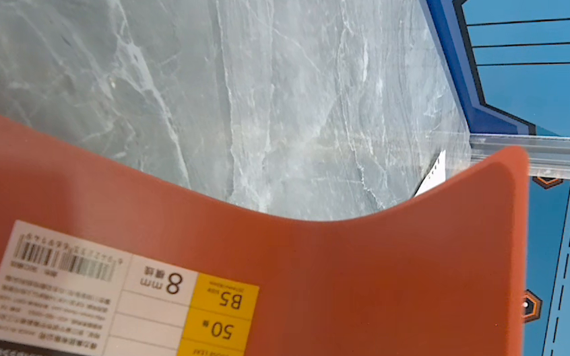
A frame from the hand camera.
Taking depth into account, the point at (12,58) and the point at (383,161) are 0.28 metres apart.
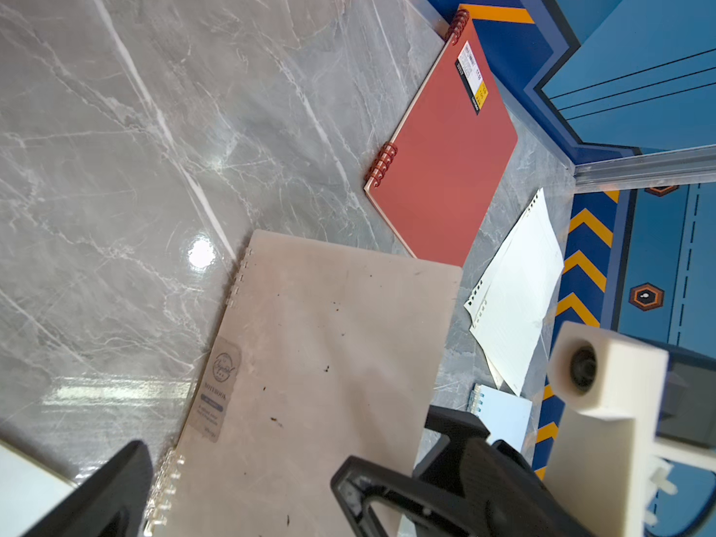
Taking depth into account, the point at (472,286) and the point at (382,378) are 0.33 metres apart.
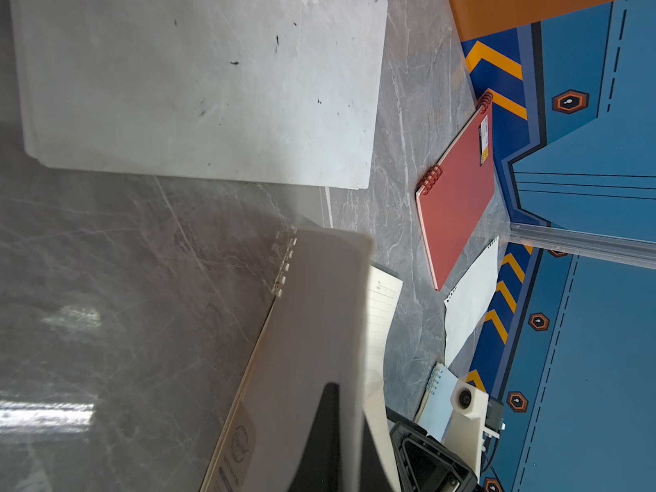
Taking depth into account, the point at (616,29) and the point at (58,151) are 0.51 metres apart.
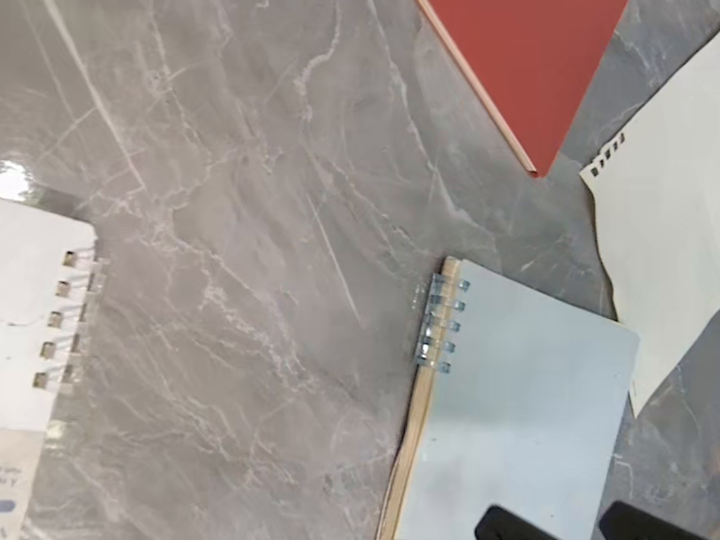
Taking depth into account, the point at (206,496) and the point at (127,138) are 0.13 metres apart.
